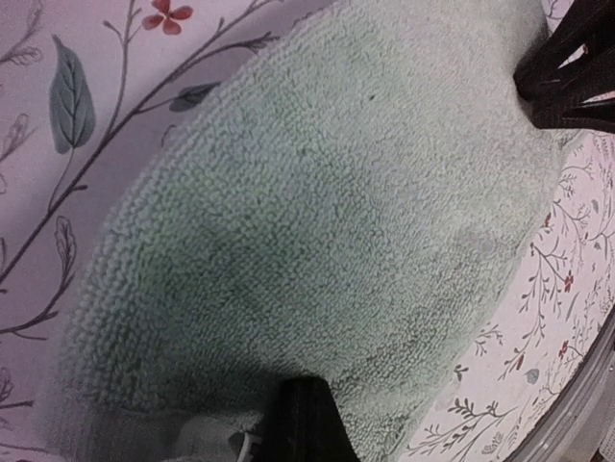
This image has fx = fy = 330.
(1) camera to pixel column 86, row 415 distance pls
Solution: 2.6 in.
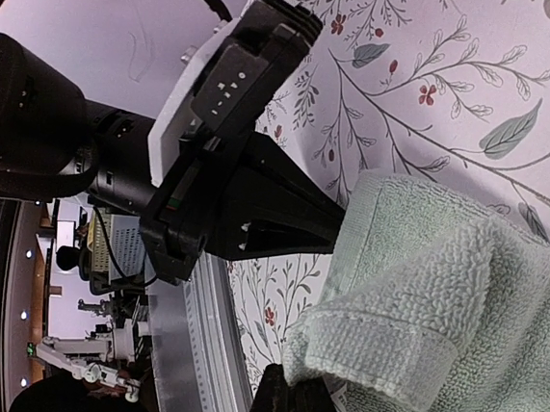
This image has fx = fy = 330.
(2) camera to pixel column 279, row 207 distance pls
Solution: 6.1 in.
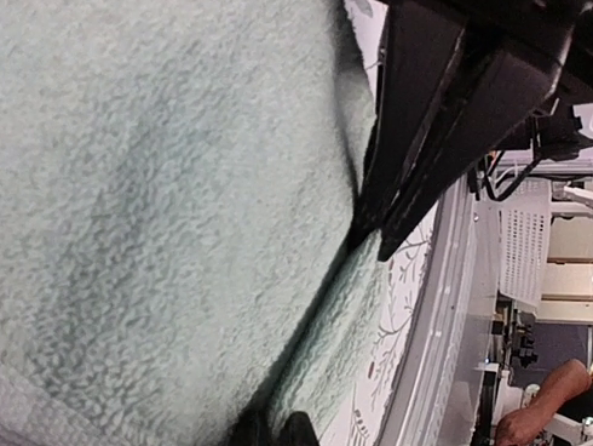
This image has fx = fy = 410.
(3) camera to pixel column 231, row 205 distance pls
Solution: 3.1 in.
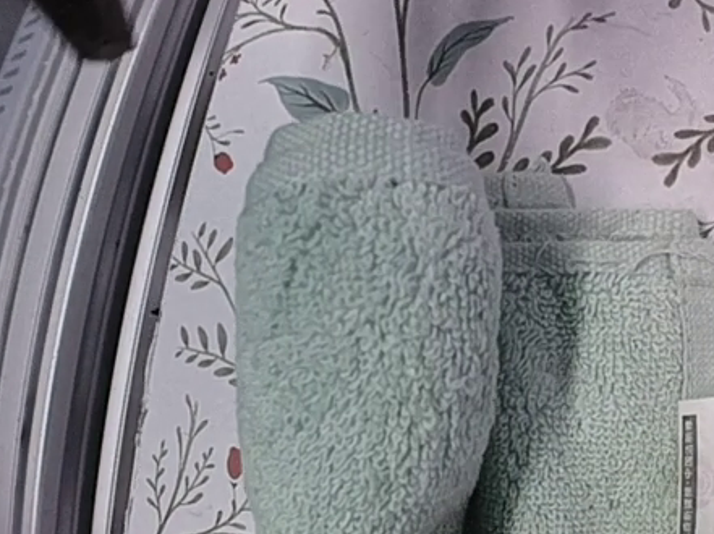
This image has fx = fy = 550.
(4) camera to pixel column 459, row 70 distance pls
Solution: 5.4 in.
